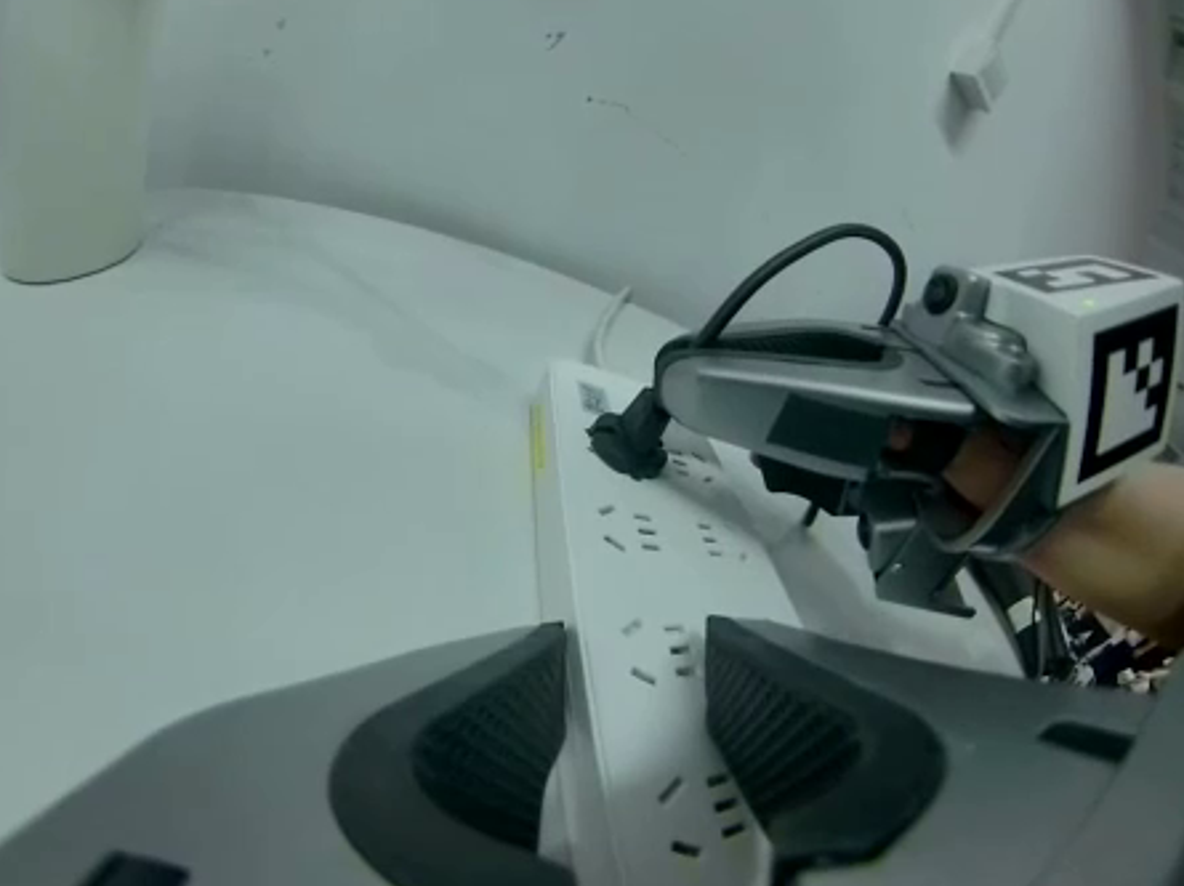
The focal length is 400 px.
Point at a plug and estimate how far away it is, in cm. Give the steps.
Location: (629, 443)
Endpoints: (602, 462), (665, 423)
Span in pixels = sqrt((665 - 602)^2 + (462 - 423)^2) = 74 px
True span ≈ 2.6 cm
Distance = focal length * true span / span in pixels = 400 * 2.6 / 74 = 14.1 cm
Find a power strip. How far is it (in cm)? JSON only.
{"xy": [642, 626], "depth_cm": 10.8}
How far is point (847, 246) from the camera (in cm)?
54.9
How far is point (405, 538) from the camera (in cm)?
12.3
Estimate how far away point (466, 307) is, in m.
0.263
